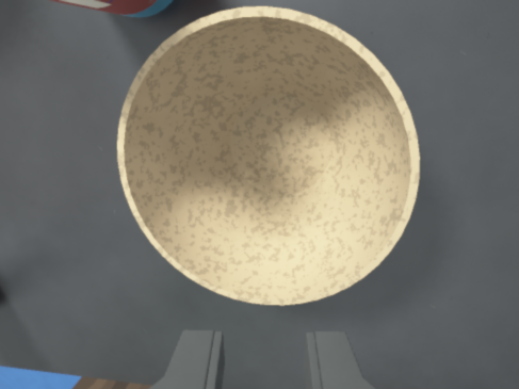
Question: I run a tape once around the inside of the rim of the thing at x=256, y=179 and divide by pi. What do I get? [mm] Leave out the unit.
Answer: 130

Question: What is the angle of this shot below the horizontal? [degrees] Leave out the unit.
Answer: 66

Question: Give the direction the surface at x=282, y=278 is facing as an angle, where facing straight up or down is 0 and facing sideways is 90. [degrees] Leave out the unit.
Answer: 74

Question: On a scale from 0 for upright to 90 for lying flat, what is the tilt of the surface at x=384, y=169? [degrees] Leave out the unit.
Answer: 25

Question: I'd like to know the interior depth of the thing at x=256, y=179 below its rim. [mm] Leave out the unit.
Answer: 65

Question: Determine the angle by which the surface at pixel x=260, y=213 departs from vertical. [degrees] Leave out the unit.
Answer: 37

